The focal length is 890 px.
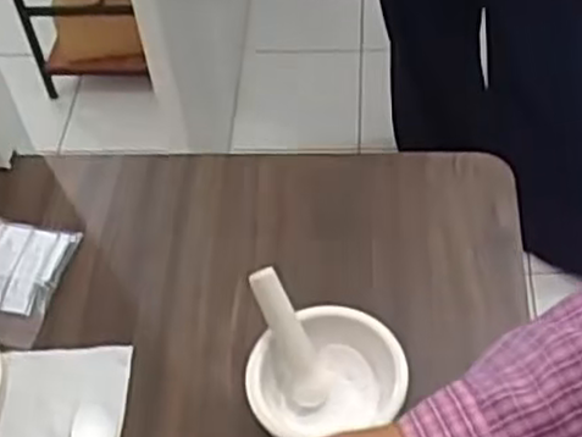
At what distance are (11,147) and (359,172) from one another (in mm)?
293

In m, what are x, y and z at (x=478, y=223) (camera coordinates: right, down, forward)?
(0.146, 0.004, 0.685)

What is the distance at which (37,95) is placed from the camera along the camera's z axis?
1.930 m

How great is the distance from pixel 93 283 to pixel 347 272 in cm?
19.1

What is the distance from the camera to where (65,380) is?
62.0 centimetres

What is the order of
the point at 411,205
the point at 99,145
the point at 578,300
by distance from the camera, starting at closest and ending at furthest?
the point at 578,300
the point at 411,205
the point at 99,145

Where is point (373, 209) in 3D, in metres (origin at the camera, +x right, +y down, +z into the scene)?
(0.064, -0.007, 0.689)

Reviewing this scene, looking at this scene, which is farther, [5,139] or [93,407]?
[5,139]

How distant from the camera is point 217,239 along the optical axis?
27.42 inches

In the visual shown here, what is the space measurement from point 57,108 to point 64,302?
1.352 m

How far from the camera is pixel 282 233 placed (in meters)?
0.681

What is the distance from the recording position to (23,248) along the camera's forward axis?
0.694m

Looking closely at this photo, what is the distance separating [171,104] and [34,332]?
3.455ft

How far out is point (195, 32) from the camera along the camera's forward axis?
1668 millimetres

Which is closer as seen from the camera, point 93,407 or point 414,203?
point 93,407

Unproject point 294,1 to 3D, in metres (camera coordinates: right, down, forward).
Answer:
(0.009, -0.492, 2.027)

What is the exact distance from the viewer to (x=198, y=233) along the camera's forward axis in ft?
2.311

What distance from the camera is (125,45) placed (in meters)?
1.842

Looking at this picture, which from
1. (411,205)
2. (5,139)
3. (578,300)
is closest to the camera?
(578,300)

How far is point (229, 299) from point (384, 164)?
171 millimetres

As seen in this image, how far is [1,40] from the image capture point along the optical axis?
214.0 centimetres

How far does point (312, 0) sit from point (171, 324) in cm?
151.8

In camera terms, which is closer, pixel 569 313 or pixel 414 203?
pixel 569 313
